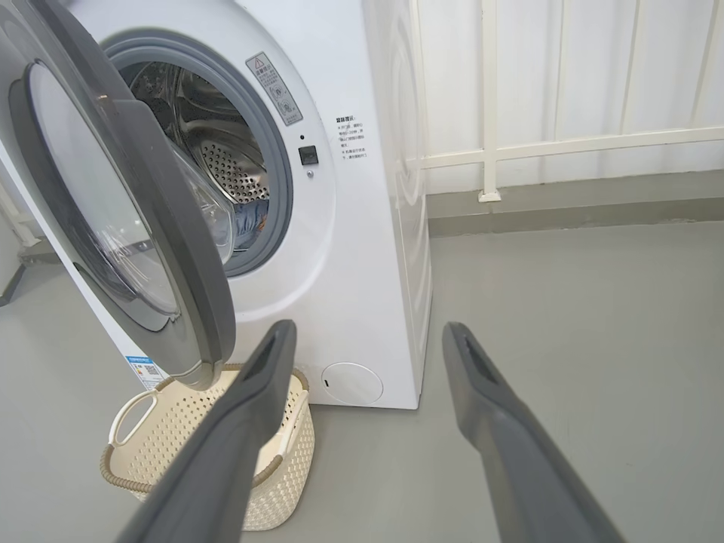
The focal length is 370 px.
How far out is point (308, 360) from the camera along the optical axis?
575 millimetres

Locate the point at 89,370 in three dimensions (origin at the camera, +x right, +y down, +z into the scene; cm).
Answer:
(-66.4, 24.2, 88.0)

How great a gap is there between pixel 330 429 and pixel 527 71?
998 millimetres

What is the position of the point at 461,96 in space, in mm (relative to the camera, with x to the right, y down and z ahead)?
(272, -477, 1011)

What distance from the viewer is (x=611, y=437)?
0.509 m

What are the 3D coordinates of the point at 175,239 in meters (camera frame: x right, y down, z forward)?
(-0.131, -0.022, 0.257)

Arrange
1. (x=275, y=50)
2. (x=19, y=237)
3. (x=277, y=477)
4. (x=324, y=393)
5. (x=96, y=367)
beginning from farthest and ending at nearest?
(x=19, y=237), (x=96, y=367), (x=324, y=393), (x=277, y=477), (x=275, y=50)

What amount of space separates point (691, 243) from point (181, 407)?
1.178m

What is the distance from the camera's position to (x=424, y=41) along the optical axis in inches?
37.57

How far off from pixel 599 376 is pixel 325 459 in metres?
0.458

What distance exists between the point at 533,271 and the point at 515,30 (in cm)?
61.7

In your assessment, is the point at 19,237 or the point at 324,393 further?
the point at 19,237

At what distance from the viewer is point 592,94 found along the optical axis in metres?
0.975

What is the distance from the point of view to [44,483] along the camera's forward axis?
0.614 meters

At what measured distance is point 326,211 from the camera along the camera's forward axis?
459 millimetres

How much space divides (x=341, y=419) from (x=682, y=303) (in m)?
0.692

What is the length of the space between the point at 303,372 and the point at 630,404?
0.496 meters

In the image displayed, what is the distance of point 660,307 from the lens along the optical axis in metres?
0.717

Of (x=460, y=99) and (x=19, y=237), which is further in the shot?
(x=19, y=237)

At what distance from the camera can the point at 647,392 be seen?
0.560 m

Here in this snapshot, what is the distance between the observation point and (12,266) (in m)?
1.376

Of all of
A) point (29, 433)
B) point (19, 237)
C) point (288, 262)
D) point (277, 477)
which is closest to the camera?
point (277, 477)

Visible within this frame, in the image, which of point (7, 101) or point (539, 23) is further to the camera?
point (539, 23)
